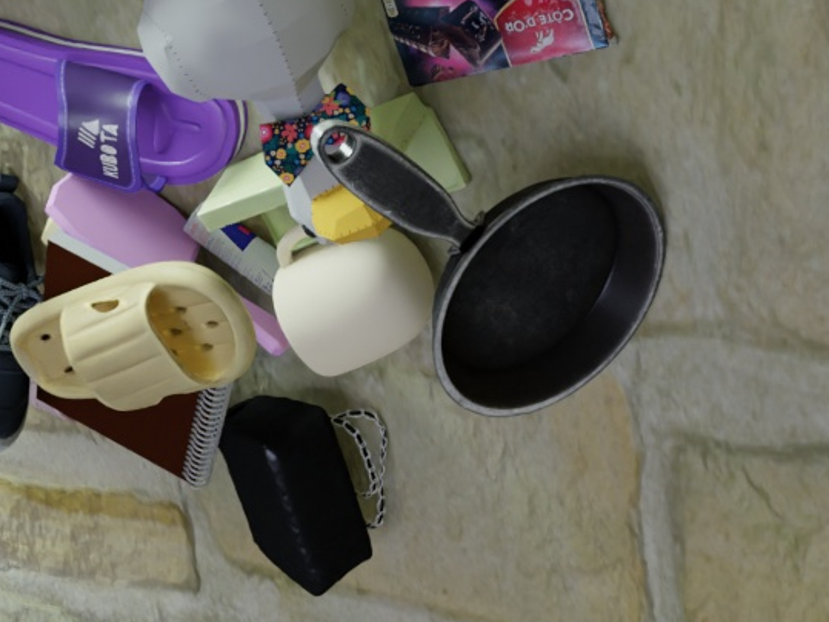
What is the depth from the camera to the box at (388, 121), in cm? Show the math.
Edges: (187, 226), (458, 152)
Physical size parallel to the image plane ≈ 20.6 cm
Apparent size = sqrt((458 - 187)^2 + (226 - 152)^2) = 281 px
Focal length ≈ 1410 px
Depth = focal length * physical size / apparent size = 1410 * 20.6 / 281 = 103.4 cm
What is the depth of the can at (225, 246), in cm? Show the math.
Edges: (190, 216), (274, 279)
Physical size parallel to the image plane ≈ 8.4 cm
Apparent size = sqrt((274 - 190)^2 + (279 - 216)^2) = 105 px
Depth = focal length * physical size / apparent size = 1410 * 8.4 / 105 = 112.8 cm
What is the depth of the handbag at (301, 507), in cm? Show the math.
Edges: (311, 403), (311, 595)
Physical size parallel to the image plane ≈ 16.2 cm
Apparent size = 595 - 403 = 192 px
Depth = focal length * physical size / apparent size = 1410 * 16.2 / 192 = 119.0 cm
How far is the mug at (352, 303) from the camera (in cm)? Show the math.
Edges: (272, 303), (433, 303)
Physical size parallel to the image plane ≈ 12.0 cm
Apparent size = 433 - 272 = 161 px
Depth = focal length * physical size / apparent size = 1410 * 12.0 / 161 = 105.1 cm
